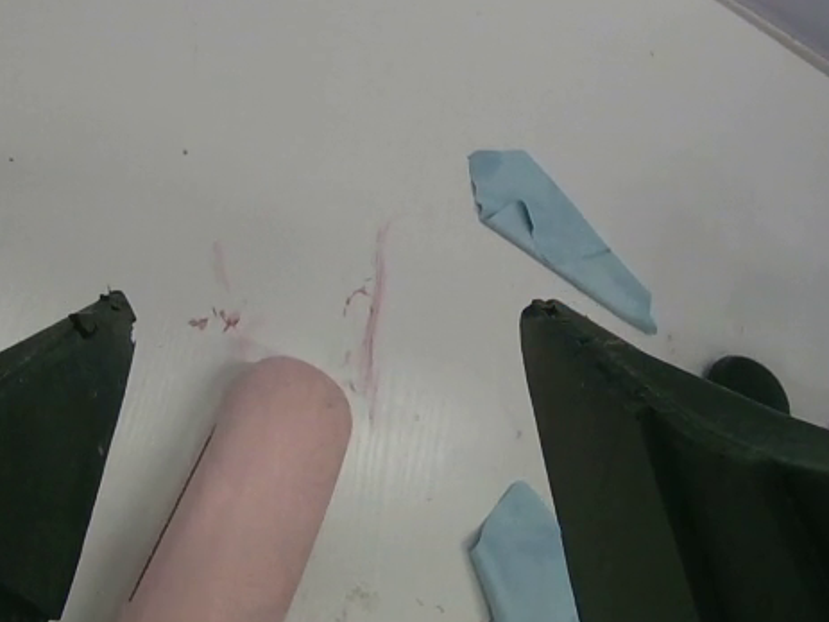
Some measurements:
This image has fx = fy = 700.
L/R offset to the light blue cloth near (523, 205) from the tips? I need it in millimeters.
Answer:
right by 113 mm
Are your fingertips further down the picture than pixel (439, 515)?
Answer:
no
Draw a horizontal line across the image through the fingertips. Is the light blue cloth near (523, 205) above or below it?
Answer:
above
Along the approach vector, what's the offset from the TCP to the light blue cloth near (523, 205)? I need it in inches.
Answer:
8.7 in
